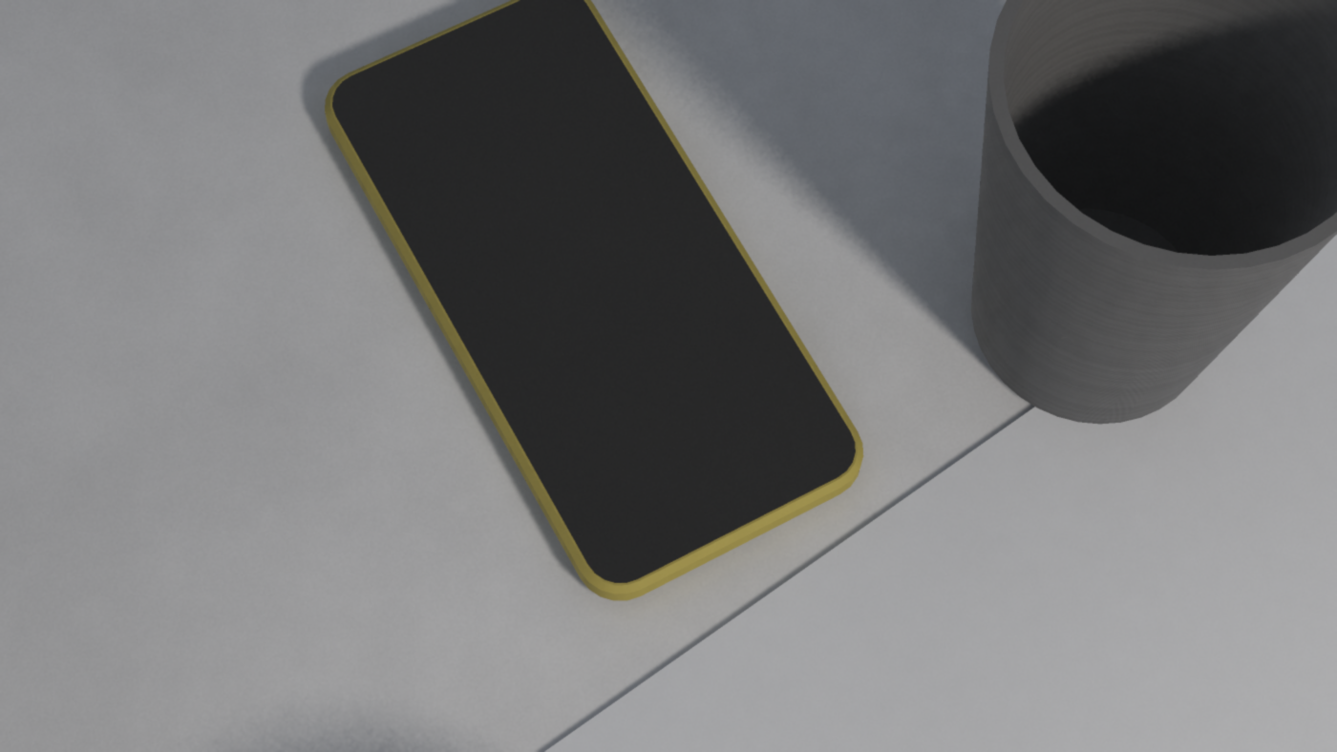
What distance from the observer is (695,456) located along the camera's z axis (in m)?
0.576

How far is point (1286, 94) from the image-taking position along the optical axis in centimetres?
54.0

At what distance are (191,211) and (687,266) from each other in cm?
12.0

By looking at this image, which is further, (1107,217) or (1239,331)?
(1107,217)

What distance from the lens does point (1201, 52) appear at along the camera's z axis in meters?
0.550

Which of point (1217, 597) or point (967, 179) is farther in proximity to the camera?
point (967, 179)

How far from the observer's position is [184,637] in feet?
1.848

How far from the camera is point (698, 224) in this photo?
0.599m

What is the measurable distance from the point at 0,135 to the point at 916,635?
0.825ft

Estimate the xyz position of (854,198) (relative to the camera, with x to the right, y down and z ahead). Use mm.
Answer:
(45, -43, 613)

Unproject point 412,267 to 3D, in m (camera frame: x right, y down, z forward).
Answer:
(-0.060, -0.026, 0.594)

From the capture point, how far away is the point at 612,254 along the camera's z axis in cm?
59.5

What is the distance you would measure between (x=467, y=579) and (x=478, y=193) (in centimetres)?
9.5

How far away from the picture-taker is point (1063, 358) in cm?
55.3

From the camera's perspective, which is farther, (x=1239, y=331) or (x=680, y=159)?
(x=680, y=159)

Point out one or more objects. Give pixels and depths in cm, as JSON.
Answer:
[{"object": "phone", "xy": [592, 293], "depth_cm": 59.1}]

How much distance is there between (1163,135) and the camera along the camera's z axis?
0.578 metres

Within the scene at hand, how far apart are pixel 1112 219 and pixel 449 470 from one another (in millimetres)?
170
